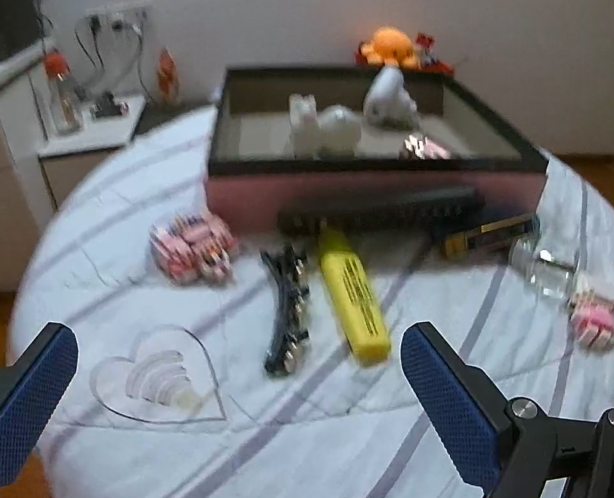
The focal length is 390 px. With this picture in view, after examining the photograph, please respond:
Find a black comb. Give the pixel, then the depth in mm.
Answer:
(379,211), 266 mm

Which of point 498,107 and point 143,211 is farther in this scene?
point 498,107

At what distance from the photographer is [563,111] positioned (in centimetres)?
172.8

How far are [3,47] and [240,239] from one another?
3.516ft

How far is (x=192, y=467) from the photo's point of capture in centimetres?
14.9

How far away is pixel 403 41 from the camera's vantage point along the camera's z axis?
1150 millimetres

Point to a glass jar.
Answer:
(543,271)

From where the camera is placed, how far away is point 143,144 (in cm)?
37.8

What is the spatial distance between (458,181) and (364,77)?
0.23m

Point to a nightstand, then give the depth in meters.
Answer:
(93,138), 0.992 meters

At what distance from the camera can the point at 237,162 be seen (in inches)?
9.78

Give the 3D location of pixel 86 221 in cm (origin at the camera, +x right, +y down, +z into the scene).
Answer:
(-17.4, -2.0, 27.4)

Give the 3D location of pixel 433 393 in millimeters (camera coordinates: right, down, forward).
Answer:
(35, 38, 95)

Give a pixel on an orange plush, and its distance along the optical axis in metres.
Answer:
[388, 46], 1.155 metres

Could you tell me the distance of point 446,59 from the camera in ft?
4.66

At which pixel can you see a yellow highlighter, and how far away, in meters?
(355, 297), 0.221 meters

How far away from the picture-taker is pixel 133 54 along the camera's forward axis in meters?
1.13

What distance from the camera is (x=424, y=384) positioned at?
0.10 metres

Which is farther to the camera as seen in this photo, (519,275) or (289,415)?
(519,275)

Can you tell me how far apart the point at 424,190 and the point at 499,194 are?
7.0 cm

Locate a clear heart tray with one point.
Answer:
[160, 379]

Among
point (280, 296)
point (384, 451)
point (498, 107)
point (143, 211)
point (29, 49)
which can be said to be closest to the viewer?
point (384, 451)

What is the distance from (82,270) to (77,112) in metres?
1.04
